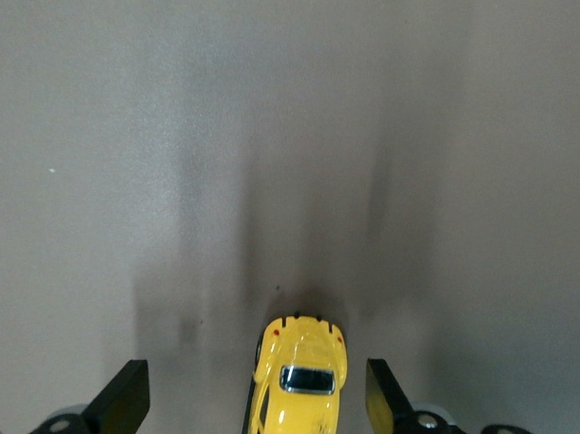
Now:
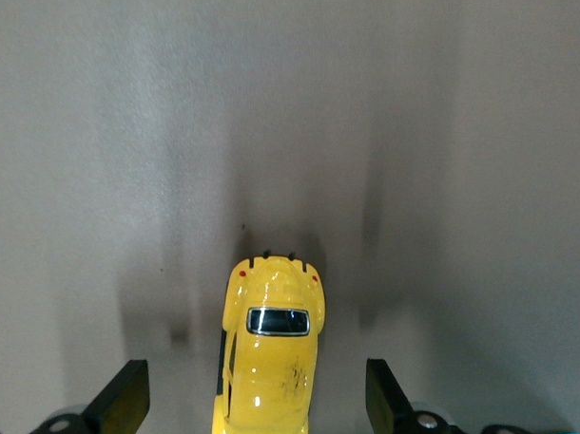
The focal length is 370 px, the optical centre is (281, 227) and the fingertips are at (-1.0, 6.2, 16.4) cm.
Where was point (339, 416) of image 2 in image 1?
out of view
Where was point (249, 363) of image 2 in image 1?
[279, 417]
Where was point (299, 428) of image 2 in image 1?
out of view
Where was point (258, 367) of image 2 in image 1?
[287, 422]
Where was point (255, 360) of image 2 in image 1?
[285, 414]
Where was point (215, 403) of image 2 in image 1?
out of view
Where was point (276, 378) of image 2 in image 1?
[303, 432]
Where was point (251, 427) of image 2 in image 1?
out of view
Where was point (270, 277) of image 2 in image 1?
[300, 337]
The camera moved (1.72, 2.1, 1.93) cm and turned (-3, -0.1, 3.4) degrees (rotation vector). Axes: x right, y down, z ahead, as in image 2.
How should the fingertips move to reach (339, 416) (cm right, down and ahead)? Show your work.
In image 1: out of view, so can't triangulate
Estimated depth ~ 19.8 cm
Right of the camera = (x - centre x) * depth / focal length = (339 - 281) * 19.8 / 370 = 3.1 cm
Down from the camera = (y - centre y) * depth / focal length = (416 - 227) * 19.8 / 370 = 10.1 cm
Offset = (right, down, depth) - fingertips = (3.1, 10.1, 19.8) - (-1.0, 6.2, 16.4) = (4.1, 3.9, 3.4) cm
Between the fingers? no
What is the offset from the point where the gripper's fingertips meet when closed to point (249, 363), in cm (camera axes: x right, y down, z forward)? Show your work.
In image 1: (279, 417)
Lens distortion: small
With the camera's turn undone = (279, 417) rotated by (3, 0.1, -3.4) degrees = (290, 393)
Parallax in x = 290 - 249 = 41 px
Pixels from centre = 290 - 281 = 9 px
Depth = (focal length * move right - pixels from centre * move ahead) / parallax = (370 * 1.72 - 9 * 1.93) / 41 = (636.4 - 17.37) / 41 = 619.03 / 41 = 15.1 cm
Right of the camera = (x - centre x) * depth / focal length = (249 - 281) * 15.1 / 370 = -1.3 cm
Down from the camera = (y - centre y) * depth / focal length = (363 - 227) * 15.1 / 370 = 5.6 cm
Offset = (right, down, depth) - fingertips = (-1.3, 5.6, 15.1) - (-1.0, 6.2, 16.4) = (-0.3, -0.6, -1.3) cm
Between the fingers? yes
